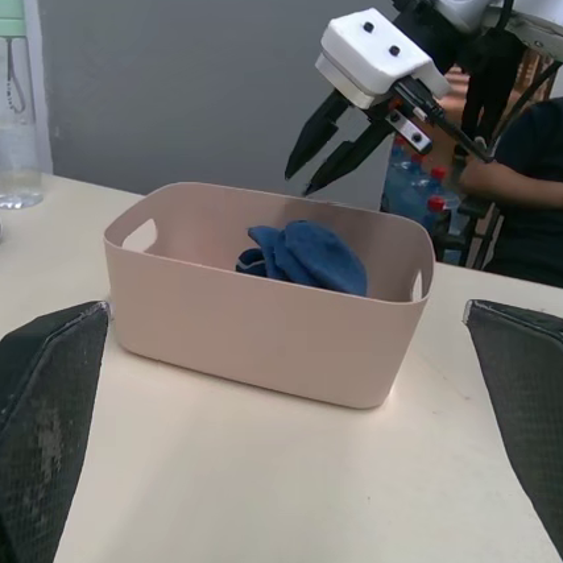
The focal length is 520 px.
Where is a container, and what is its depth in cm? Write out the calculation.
Location: (323, 346)
Edge pixels: (107, 253), (417, 321)
Size in pixels = sqrt((417 - 107)^2 + (321 - 253)^2) = 317 px
Physical size ≈ 21.1 cm
Depth = focal length * physical size / size in pixels = 520 * 21.1 / 317 = 34.6 cm
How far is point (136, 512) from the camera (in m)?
0.283
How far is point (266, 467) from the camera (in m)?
0.317
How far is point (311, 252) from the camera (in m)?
0.375
